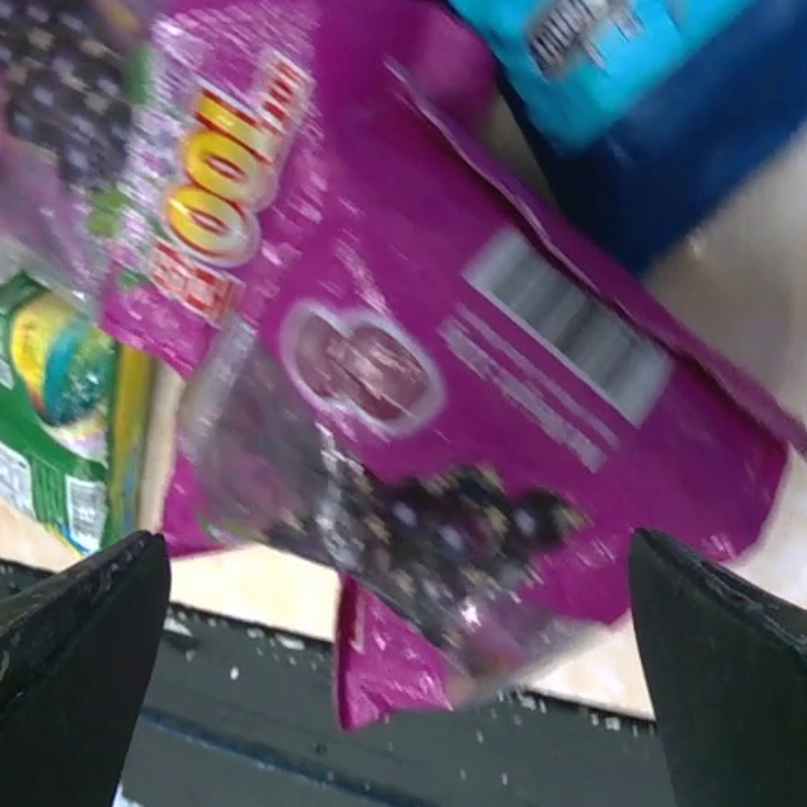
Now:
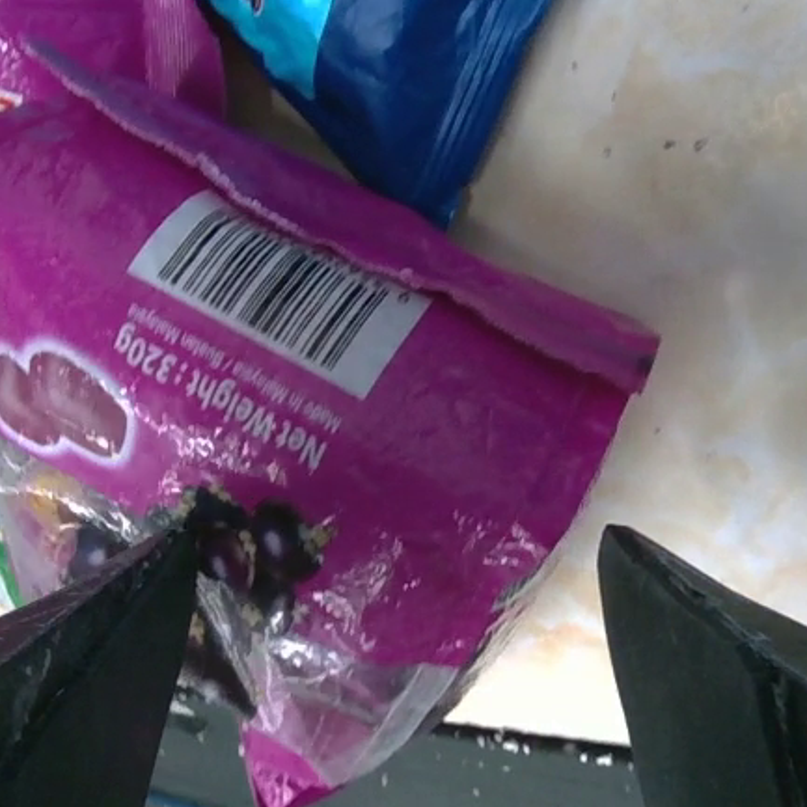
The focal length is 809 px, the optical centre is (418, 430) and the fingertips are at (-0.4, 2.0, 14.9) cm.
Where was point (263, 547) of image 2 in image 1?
[514, 523]
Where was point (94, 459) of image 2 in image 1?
[372, 422]
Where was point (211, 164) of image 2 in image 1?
[531, 213]
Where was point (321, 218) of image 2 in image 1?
[595, 270]
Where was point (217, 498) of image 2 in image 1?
[484, 477]
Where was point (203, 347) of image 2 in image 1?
[519, 357]
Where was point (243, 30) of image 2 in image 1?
[515, 81]
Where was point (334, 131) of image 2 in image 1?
[572, 187]
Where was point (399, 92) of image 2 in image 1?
[657, 185]
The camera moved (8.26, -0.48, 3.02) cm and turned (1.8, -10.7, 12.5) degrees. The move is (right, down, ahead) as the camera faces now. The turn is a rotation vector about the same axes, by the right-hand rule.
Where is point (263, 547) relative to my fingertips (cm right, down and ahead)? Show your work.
Match in image 1: (514, 523)
Lens distortion: small
Without the rotation = (514, 523) rotated by (-1.8, 10.7, -12.5) degrees = (694, 512)
Parallax in x = 694 - 263 = 431 px
Pixels from centre = 694 - 418 = 276 px
Depth = (focal length × move right - pixels from centre × move ahead) / parallax = (809 × 8.26 - 276 × 3.02) / 431 = (6682.34 - 833.52) / 431 = 5848.82 / 431 = 13.6 cm
Right of the camera = (x - centre x) × depth / focal length = (263 - 418) × 13.6 / 809 = -2.6 cm
Down from the camera = (y - centre y) × depth / focal length = (547 - 430) × 13.6 / 809 = 2.0 cm
From the fingertips = (right, down, depth) - fingertips = (-2.6, 2.0, 13.6) - (-0.4, 2.0, 14.9) = (-2.2, 0.0, -1.3) cm
Between the fingers? maybe
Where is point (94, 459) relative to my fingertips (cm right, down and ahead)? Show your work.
Match in image 1: (372, 422)
Lens distortion: small
Without the rotation = (372, 422) rotated by (-1.8, 10.7, -12.5) degrees = (525, 441)
Parallax in x = 525 - 94 = 431 px
Pixels from centre = 525 - 418 = 107 px
Depth = (focal length × move right - pixels from centre × move ahead) / parallax = (809 × 8.26 - 107 × 3.02) / 431 = (6682.34 - 323.14) / 431 = 6359.2 / 431 = 14.8 cm
Right of the camera = (x - centre x) × depth / focal length = (94 - 418) × 14.8 / 809 = -5.9 cm
Down from the camera = (y - centre y) × depth / focal length = (459 - 430) × 14.8 / 809 = 0.5 cm
From the fingertips = (right, down, depth) - fingertips = (-5.9, 0.5, 14.8) - (-0.4, 2.0, 14.9) = (-5.5, -1.5, -0.1) cm
Between the fingers? no
